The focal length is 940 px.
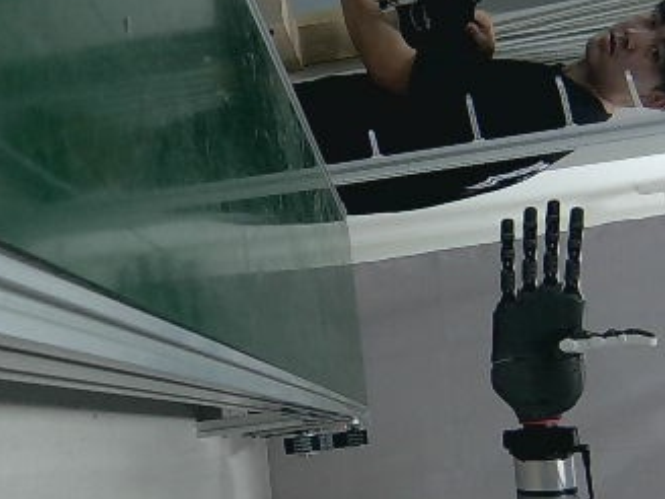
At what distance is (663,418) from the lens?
150.2 centimetres

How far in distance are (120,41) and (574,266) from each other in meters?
0.922

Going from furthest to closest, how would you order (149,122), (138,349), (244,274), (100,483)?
1. (100,483)
2. (244,274)
3. (149,122)
4. (138,349)

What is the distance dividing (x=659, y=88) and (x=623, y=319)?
0.434 meters

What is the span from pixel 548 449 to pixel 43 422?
66.5 centimetres

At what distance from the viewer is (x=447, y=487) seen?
60.05 inches

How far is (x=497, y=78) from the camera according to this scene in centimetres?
168.3

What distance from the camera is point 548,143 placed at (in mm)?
1591

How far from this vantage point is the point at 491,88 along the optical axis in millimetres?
1676

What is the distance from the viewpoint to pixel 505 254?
1.200m

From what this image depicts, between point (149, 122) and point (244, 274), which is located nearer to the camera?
point (149, 122)

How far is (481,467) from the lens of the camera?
1527 mm

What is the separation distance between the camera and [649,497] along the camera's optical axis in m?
1.480

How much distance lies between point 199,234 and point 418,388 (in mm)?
1176

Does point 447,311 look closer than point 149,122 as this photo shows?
No

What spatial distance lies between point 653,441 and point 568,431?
1.386 ft

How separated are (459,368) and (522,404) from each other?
0.407 meters

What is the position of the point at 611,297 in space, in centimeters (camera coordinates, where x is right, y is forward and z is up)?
(44.7, 155.0, -7.8)

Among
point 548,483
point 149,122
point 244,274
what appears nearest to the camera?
point 149,122

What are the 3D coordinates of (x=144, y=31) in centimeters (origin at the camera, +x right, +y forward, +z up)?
(-7.5, 37.3, 8.7)

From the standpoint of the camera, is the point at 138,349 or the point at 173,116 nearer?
the point at 138,349

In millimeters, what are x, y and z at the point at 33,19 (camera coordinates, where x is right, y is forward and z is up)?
(-83, 257, 64)

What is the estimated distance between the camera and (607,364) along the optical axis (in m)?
1.532
